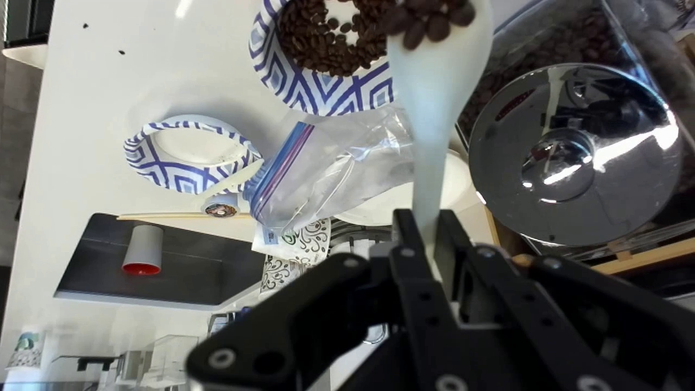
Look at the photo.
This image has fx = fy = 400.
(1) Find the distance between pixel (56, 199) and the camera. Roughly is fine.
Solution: about 57 centimeters
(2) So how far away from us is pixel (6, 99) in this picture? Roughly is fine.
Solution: about 153 centimeters
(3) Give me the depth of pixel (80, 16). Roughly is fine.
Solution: about 32 centimeters
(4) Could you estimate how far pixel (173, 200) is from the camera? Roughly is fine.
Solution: about 59 centimeters
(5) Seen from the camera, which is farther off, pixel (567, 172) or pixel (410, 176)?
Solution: pixel (410, 176)
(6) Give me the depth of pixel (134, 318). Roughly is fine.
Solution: about 126 centimeters
